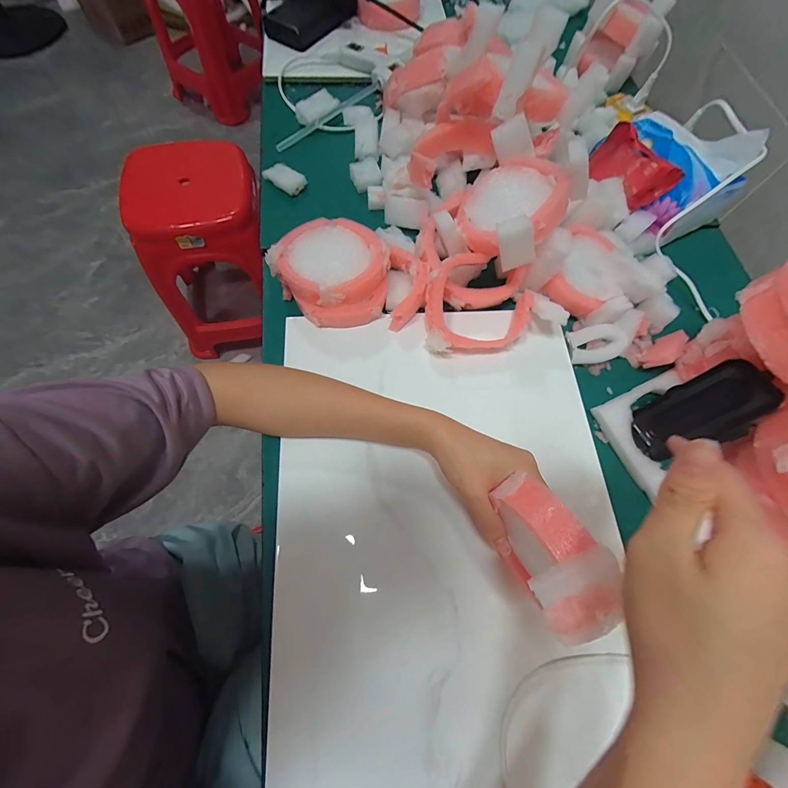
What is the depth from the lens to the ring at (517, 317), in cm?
35.9
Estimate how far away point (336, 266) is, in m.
0.344
